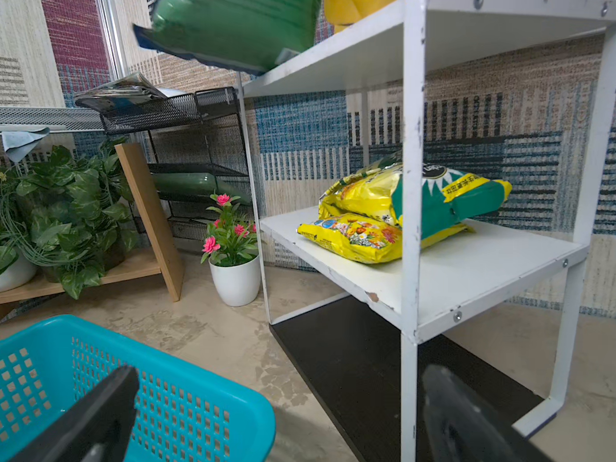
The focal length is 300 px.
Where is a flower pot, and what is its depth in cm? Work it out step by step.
Location: (236, 280)
Edges: (215, 285), (260, 280)
Size in pixels = sqrt((260 - 215)^2 + (285 - 280)^2) = 45 px
Real size: about 8.5 cm
Distance = focal length * real size / size in pixels = 300 * 8.5 / 45 = 56.7 cm
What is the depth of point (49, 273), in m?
0.563
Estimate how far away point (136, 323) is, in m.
0.557
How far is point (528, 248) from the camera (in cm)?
26.7
